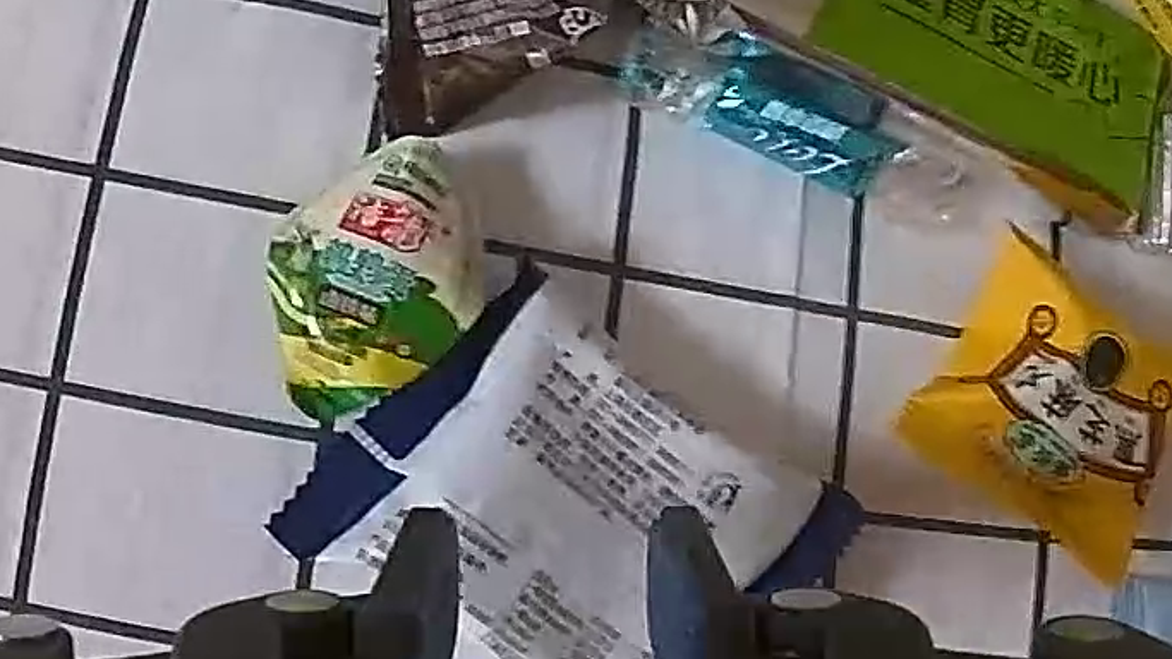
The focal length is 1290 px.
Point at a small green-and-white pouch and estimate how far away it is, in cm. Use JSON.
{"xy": [374, 285], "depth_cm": 20.5}
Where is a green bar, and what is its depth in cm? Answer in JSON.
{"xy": [980, 28], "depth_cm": 24.2}
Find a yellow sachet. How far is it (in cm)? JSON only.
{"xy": [1049, 405], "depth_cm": 22.4}
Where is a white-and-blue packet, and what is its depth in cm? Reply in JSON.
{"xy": [568, 465], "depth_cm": 21.1}
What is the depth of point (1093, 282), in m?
0.256
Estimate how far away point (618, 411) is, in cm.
21.5
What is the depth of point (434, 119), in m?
0.229
